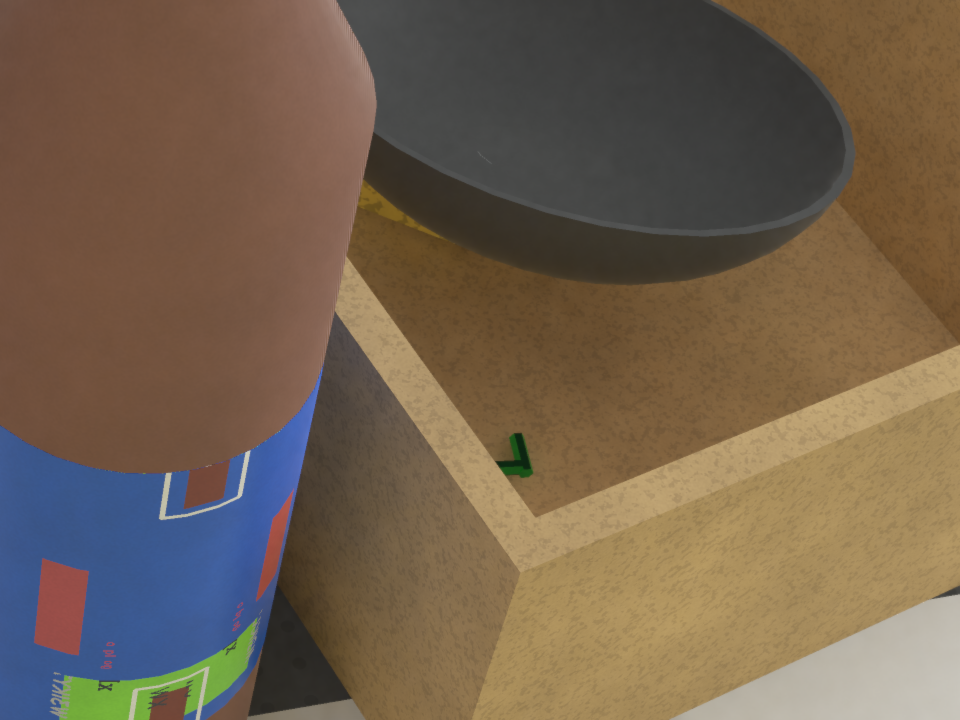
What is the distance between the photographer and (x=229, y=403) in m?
0.58

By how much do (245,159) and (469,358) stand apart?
0.31 meters

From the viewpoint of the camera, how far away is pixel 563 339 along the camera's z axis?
2.758ft

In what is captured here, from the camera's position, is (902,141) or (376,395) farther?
(902,141)

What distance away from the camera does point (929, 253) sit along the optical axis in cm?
86.9

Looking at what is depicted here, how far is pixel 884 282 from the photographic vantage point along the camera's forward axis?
88.2cm

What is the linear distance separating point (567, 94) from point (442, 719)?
236mm

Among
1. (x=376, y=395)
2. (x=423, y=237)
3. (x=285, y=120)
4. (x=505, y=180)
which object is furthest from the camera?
(x=423, y=237)

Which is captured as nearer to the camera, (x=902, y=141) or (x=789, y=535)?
(x=789, y=535)

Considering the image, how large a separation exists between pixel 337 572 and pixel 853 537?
0.464 ft

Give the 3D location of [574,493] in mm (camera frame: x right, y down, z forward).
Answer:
(28, 40, 802)

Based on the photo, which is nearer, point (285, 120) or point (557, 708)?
point (285, 120)

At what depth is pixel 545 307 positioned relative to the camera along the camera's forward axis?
84.8cm

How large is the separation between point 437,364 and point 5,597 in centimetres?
22.1

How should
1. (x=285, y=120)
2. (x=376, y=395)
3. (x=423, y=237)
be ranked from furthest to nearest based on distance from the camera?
(x=423, y=237) → (x=376, y=395) → (x=285, y=120)

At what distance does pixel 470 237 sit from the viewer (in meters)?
0.73

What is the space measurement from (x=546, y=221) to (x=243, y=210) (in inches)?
7.57

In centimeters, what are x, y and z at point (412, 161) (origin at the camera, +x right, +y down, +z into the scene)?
(-1.8, -5.3, 71.8)

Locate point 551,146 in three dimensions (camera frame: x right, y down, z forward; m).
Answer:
(0.022, -0.066, 0.829)

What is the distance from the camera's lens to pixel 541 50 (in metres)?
0.85

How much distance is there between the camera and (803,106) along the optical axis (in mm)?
821

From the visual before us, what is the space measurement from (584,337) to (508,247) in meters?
0.12

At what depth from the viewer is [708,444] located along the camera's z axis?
2.703 feet
